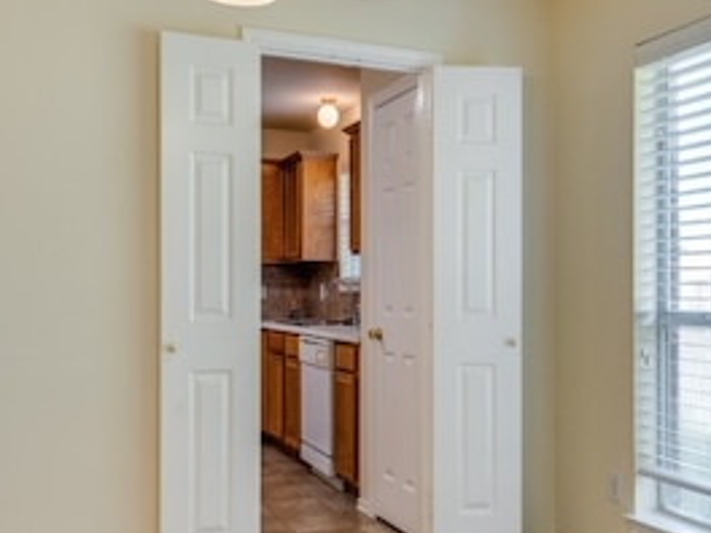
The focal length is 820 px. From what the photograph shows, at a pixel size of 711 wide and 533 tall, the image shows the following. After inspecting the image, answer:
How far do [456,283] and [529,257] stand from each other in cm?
46

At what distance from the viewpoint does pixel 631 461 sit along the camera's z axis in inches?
131

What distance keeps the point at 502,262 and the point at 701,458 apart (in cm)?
111

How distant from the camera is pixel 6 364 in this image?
2.89 m

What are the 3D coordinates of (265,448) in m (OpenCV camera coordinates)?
(-0.67, 1.36, 6.17)

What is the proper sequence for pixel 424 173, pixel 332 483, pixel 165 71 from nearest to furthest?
pixel 165 71 < pixel 424 173 < pixel 332 483

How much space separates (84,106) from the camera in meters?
3.00

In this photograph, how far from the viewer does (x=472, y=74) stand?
3535 mm

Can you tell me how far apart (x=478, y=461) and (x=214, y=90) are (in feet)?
6.22

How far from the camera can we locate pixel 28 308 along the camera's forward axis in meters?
2.92

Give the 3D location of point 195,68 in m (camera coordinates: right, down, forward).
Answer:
(-0.60, -0.75, 3.09)

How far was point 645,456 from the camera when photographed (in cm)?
329

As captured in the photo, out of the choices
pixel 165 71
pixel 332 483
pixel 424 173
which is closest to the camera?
pixel 165 71

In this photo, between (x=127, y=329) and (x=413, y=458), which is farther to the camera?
(x=413, y=458)

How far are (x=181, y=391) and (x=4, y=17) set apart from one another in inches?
58.4

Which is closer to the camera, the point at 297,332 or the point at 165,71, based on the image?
the point at 165,71

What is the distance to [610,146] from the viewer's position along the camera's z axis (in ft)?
11.3

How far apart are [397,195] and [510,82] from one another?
0.83m

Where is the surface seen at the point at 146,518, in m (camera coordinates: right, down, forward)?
(-0.78, 0.94, 3.08)

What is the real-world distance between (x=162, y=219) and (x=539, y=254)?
5.69 feet

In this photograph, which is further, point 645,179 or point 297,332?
point 297,332

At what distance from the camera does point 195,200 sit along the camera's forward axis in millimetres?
3101

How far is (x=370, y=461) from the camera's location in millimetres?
4331
